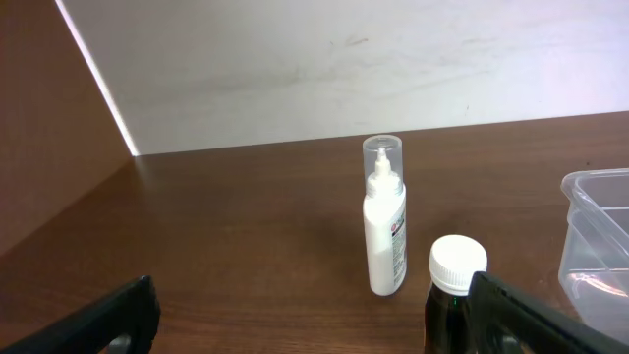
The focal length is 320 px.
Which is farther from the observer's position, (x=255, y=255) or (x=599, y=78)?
(x=599, y=78)

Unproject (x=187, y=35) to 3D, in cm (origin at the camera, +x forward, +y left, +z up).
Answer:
(59.2, 23.9, 26.5)

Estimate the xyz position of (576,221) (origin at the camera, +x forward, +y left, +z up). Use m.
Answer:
(0.232, -0.192, -0.032)

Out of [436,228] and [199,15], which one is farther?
[199,15]

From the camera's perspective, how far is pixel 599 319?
0.24 metres

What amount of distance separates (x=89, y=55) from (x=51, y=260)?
1.400 feet

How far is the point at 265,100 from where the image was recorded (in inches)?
25.03

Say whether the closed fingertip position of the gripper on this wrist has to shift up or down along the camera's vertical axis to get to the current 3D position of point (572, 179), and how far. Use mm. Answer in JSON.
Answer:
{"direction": "up", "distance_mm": 32}

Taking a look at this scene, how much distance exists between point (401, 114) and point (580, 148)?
27.8cm

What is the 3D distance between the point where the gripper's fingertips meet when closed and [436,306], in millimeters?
122

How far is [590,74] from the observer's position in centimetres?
52.2

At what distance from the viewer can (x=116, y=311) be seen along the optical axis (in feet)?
0.25

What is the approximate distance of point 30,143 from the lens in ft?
1.73

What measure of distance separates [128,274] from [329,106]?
1.418 feet

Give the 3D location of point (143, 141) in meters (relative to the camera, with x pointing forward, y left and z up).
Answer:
(0.734, 0.395, 0.084)

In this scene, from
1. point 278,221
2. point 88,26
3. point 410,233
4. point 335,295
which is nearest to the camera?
point 335,295

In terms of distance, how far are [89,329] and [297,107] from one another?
59.1cm

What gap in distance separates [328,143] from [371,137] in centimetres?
8.4

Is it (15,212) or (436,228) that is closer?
(436,228)

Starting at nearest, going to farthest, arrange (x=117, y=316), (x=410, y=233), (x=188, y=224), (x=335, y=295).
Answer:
(x=117, y=316), (x=335, y=295), (x=410, y=233), (x=188, y=224)

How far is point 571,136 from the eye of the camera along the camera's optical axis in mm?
496

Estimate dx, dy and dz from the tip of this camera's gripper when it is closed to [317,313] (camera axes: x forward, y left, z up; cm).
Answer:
(19.5, -0.4, -9.0)

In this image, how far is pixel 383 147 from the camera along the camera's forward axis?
24.7cm

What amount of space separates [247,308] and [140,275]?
15.9cm

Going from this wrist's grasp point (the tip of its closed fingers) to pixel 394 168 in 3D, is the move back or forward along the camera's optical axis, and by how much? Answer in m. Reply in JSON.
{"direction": "forward", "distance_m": 0.153}

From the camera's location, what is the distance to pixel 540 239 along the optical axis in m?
0.32

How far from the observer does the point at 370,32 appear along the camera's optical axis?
54.1cm
